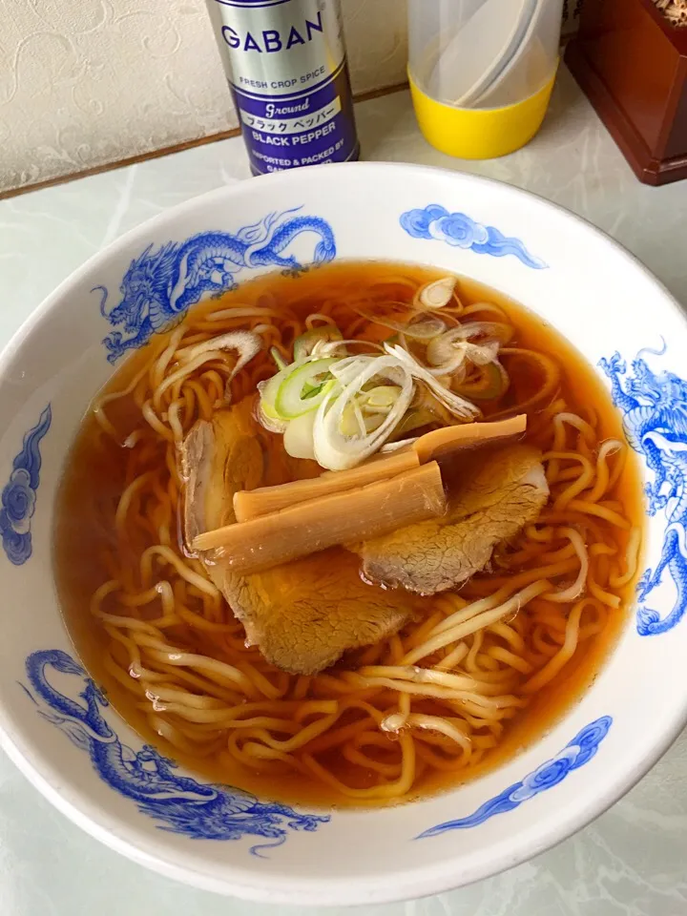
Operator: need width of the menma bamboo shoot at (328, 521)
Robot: 16mm
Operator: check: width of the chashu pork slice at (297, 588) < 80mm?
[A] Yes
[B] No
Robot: A
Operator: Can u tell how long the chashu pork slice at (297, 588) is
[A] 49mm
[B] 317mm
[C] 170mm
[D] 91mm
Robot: D
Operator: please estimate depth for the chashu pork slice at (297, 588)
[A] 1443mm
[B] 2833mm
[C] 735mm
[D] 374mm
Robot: D
